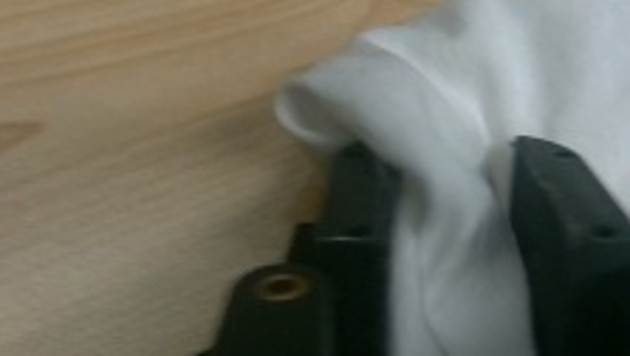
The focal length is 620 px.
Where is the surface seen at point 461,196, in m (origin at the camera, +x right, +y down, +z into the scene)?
(0.023, 0.003, 0.095)

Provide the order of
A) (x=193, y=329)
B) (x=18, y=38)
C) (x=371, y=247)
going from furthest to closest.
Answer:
(x=18, y=38)
(x=193, y=329)
(x=371, y=247)

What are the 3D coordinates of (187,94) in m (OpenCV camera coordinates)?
(-0.024, -0.016, 0.122)

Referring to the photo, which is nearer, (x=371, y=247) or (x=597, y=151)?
(x=371, y=247)

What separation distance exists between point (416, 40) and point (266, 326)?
0.07 m

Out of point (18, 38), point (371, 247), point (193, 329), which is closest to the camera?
point (371, 247)

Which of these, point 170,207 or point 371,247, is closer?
point 371,247

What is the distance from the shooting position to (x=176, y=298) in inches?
4.16

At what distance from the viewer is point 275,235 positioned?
4.38 inches

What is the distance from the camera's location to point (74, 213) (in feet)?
0.36

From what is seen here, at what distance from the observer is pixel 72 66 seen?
0.12 meters

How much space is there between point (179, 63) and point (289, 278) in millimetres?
66

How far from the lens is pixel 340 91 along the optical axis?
0.10 meters

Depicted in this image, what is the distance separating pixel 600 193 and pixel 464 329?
2.8cm

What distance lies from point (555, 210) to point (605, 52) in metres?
0.06

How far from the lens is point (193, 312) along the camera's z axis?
105mm

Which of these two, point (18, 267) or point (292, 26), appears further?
point (292, 26)

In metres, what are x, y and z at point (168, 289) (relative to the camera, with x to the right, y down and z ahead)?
(-0.024, 0.019, 0.106)

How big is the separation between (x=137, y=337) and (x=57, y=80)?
0.05m

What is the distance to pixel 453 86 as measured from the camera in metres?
0.11

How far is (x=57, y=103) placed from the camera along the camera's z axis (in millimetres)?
120

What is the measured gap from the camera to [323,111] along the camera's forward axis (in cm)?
10.1

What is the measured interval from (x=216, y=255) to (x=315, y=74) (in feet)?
0.12
